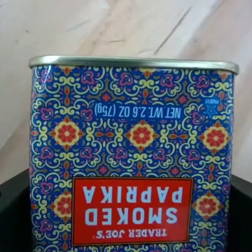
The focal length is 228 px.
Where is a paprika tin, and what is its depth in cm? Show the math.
Pixel: (131, 150)
Edge pixels: (31, 153), (231, 153)
Size in pixels = 231 - 31 = 200 px
Physical size ≈ 6.1 cm
Distance from the camera = focal length · physical size / size in pixels = 228 · 6.1 / 200 = 7.0 cm
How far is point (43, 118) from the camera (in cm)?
6.5
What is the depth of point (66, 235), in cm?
6.8
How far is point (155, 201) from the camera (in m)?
0.069
